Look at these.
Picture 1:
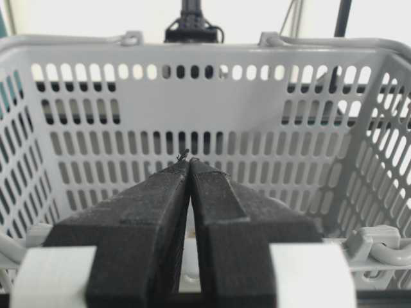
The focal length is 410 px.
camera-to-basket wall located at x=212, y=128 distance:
46.4cm
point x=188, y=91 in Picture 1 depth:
43.7cm
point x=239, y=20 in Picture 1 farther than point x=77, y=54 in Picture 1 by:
68.1cm
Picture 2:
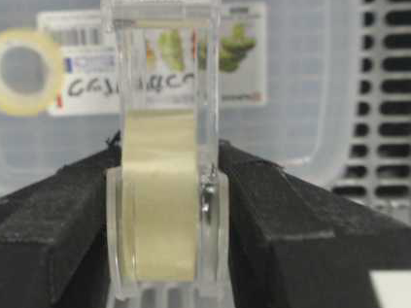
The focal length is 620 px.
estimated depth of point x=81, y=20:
30.7cm
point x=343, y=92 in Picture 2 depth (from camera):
32.3cm
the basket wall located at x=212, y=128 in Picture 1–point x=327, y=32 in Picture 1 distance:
79.3cm
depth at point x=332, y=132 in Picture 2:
33.1cm
